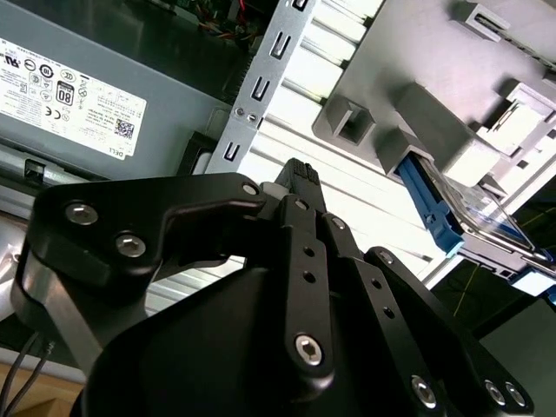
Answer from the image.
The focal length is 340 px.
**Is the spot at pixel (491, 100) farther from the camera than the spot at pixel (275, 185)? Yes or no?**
Yes.

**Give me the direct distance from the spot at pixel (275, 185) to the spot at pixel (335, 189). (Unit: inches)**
Approx. 10.7 inches.

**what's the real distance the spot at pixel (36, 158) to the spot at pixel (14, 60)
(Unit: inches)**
Approx. 2.1 inches.

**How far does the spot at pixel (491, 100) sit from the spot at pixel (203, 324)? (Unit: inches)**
Approx. 14.5 inches.

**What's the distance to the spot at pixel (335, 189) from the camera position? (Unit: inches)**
Approx. 15.9 inches.

